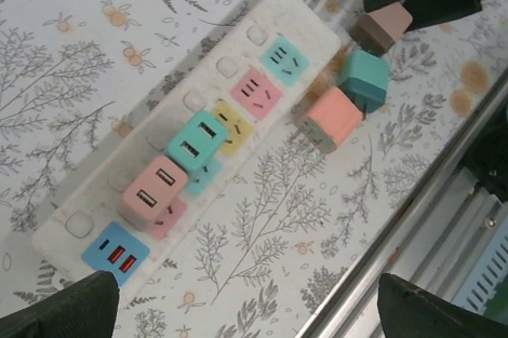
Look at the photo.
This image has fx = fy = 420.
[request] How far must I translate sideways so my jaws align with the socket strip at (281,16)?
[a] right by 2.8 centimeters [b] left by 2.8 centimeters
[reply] a
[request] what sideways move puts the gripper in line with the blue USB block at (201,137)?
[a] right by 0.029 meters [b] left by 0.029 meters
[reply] b
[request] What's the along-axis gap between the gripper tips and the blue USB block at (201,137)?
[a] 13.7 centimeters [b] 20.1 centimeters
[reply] a
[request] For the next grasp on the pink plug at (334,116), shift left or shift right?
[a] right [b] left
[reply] a
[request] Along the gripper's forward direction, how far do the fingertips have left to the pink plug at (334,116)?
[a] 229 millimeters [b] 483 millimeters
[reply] a
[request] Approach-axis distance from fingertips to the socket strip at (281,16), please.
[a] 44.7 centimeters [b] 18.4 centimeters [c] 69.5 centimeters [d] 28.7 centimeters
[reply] d
